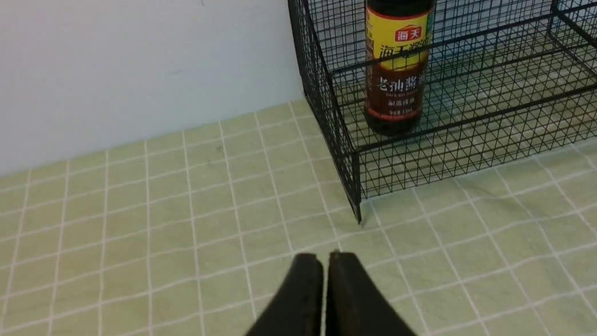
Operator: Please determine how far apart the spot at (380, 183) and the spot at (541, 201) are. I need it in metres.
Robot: Best guess: 0.163 metres.
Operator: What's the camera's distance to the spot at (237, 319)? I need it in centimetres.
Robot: The spot at (237, 319) sits about 48.1 centimetres away.
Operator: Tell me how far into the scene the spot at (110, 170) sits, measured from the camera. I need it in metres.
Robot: Somewhere near 0.642 metres.
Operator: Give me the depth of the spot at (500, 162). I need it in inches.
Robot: Approximately 22.0 inches.
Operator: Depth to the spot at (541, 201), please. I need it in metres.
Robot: The camera is 0.517 metres from the spot at (541, 201).
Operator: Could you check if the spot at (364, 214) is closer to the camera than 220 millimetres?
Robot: No.
